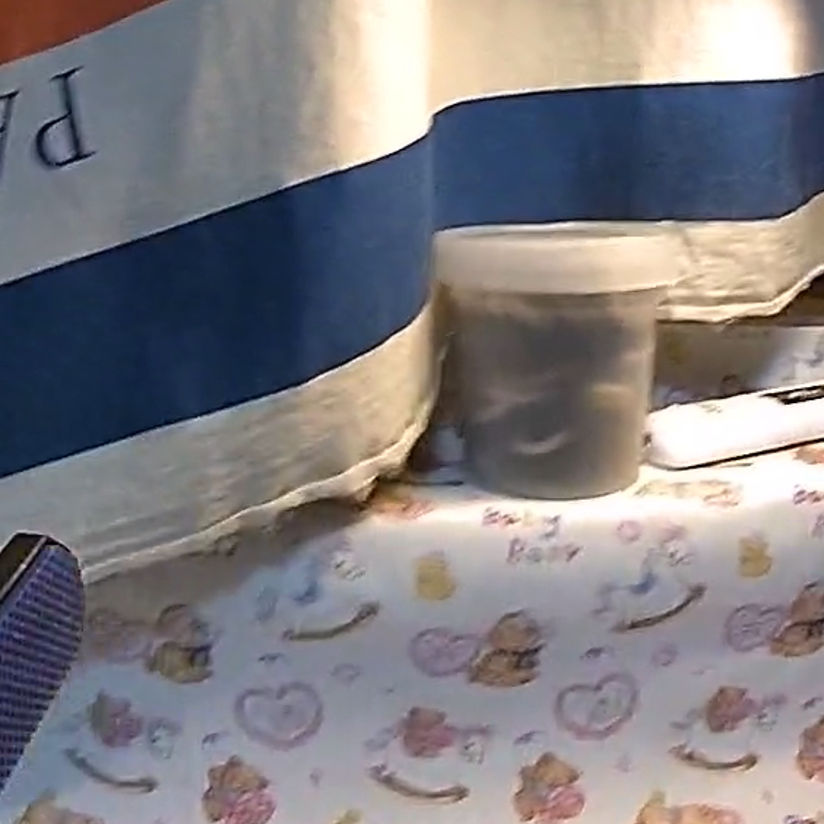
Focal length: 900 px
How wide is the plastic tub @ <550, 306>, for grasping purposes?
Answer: 8.2 cm, roughly.
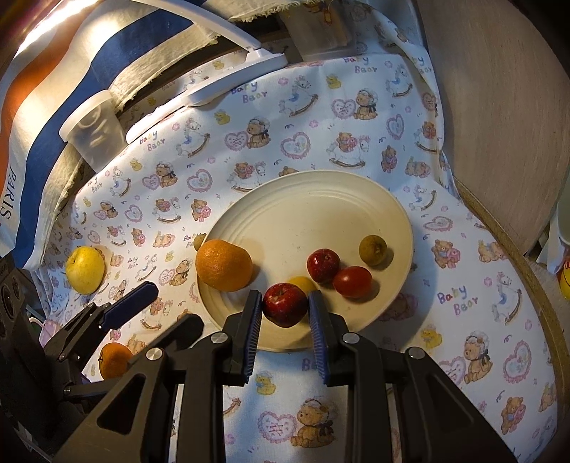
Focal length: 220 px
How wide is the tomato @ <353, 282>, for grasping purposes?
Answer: 2.9 cm, roughly.
